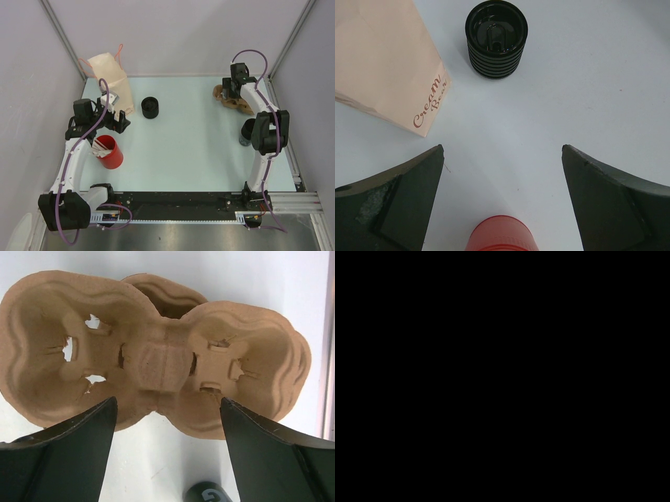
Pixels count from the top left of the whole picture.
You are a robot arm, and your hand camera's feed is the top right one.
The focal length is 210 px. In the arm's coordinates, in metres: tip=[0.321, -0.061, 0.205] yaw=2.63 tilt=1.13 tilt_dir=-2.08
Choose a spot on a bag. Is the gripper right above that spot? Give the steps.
Bag: pixel (383, 63)
Going straight down, the gripper lands at: (503, 166)
Gap right in the picture ≈ -0.109 m
Gap up in the picture ≈ 0.084 m
Picture right, in the arm's axes = (cos(yaw), sin(yaw)) = (cos(2.63), sin(2.63)) = (-0.872, 0.490)
Picture up, in the arm's axes = (-sin(yaw), cos(yaw)) = (-0.490, -0.872)
Move = gap right · picture right + gap up · picture up = -0.109 · (-0.872, 0.490) + 0.084 · (-0.490, -0.872) = (0.054, -0.127) m
Target = tip + move = (0.321, -0.061) + (0.054, -0.127) = (0.375, -0.188) m
Distance to move = √(0.054² + (-0.127)²) = 0.138 m
Lined up (within 0.02 m)? 0.138 ≥ 0.02, so no
